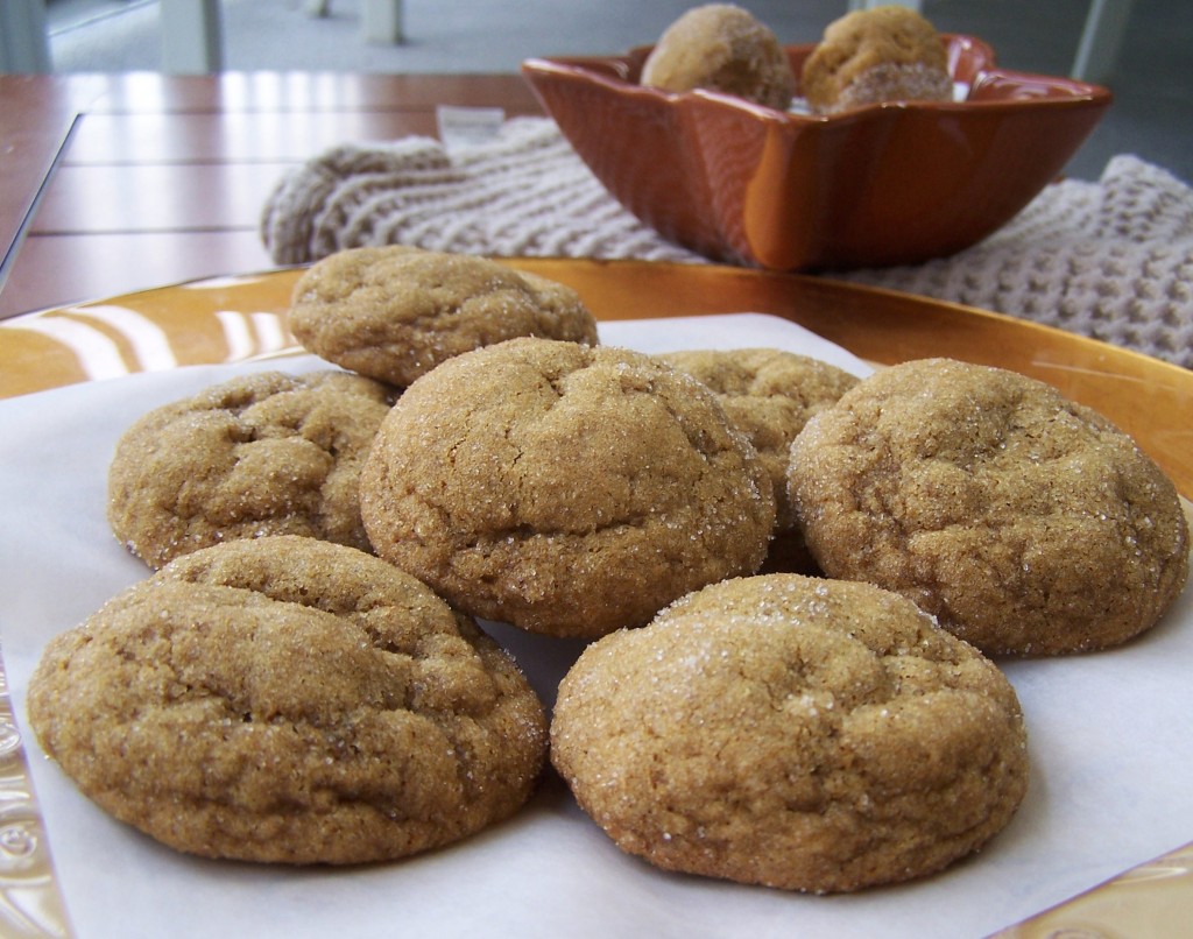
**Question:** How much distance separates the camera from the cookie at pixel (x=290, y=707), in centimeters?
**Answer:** I'd estimate 24.8 cm.

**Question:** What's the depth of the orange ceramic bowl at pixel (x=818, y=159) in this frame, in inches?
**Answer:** The orange ceramic bowl at pixel (x=818, y=159) sits about 15.9 in away.

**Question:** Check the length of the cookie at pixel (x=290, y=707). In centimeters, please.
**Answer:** Around 7.6 cm, longest side.

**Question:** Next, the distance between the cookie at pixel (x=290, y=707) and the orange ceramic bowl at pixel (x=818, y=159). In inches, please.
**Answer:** 8.4 in

